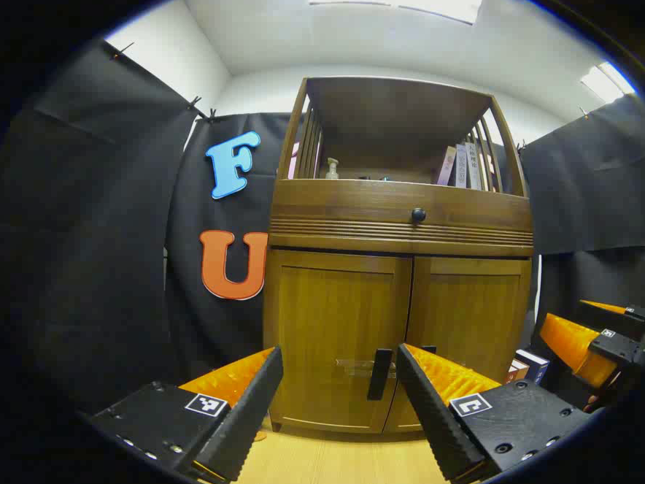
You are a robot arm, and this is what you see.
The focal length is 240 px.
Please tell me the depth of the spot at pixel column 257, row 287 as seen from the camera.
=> It's roughly 79.0 centimetres from the lens.
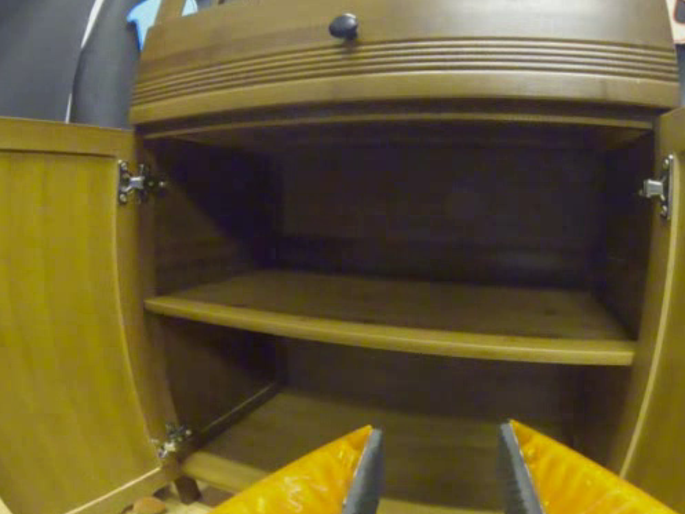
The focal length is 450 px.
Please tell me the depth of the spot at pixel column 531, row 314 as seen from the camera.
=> It's roughly 44.8 centimetres from the lens.
